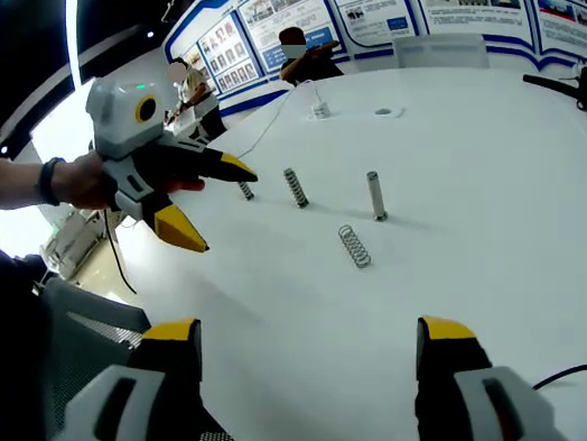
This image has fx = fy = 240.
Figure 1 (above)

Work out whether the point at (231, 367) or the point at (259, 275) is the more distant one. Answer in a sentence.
Out of the point at (231, 367) and the point at (259, 275), the one further from the camera is the point at (259, 275).
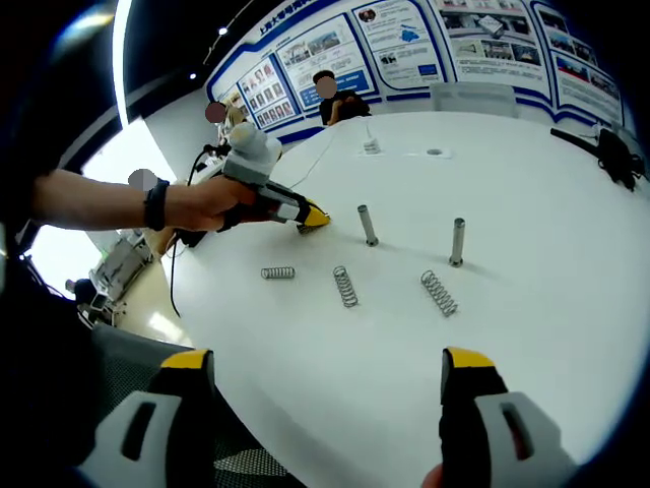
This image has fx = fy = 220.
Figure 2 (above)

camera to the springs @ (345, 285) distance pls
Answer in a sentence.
Seen from the camera, the springs @ (345, 285) lie at a depth of 244 mm.
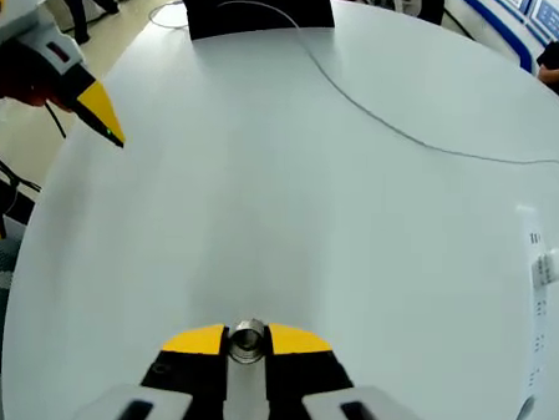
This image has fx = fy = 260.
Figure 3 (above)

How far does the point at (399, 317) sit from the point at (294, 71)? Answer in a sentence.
Going straight from the point at (294, 71) to the point at (399, 317) covers 278 mm.
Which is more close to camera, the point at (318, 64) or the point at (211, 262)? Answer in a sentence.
Out of the point at (318, 64) and the point at (211, 262), closest to the camera is the point at (211, 262).
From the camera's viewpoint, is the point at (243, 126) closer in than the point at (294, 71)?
yes
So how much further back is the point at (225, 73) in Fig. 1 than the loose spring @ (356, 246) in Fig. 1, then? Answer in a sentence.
How much farther the point at (225, 73) in Fig. 1 is than the loose spring @ (356, 246) in Fig. 1 from the camera: 2764 mm.
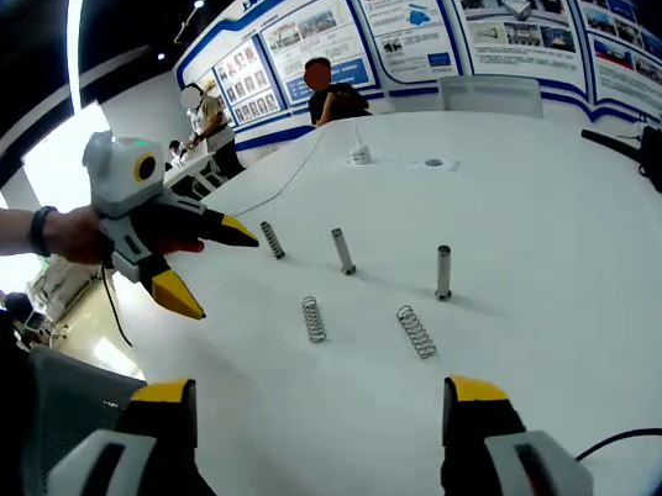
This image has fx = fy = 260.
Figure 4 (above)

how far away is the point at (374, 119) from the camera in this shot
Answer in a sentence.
From where the picture was taken, the point at (374, 119) is about 999 mm away.
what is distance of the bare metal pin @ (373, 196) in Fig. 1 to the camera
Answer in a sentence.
The bare metal pin @ (373, 196) in Fig. 1 has a depth from the camera of 234 mm.
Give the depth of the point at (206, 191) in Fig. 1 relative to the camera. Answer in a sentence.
From where the picture was taken, the point at (206, 191) in Fig. 1 is about 515 mm away.
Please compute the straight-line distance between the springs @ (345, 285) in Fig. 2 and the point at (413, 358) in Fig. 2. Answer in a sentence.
The estimated distance from the point at (413, 358) in Fig. 2 to the springs @ (345, 285) in Fig. 2 is 114 mm.
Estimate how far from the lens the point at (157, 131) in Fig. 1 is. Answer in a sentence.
As far as I can tell, the point at (157, 131) in Fig. 1 is 211 mm from the camera.
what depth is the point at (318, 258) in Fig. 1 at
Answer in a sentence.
In camera coordinates, the point at (318, 258) in Fig. 1 has a depth of 247 mm.
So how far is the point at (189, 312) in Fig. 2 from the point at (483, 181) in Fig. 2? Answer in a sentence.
The straight-line distance between the point at (189, 312) in Fig. 2 and the point at (483, 181) in Fig. 2 is 579 mm.
